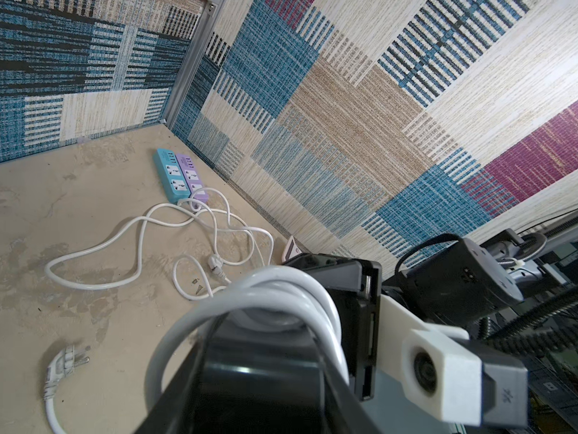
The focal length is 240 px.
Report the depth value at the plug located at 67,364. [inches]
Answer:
About 11.6in
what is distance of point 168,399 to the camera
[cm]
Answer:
About 5.8cm
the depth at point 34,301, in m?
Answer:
About 0.303m
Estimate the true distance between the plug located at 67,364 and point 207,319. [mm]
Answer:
About 374mm
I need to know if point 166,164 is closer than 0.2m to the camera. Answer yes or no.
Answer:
No
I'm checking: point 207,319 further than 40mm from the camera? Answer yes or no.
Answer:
Yes
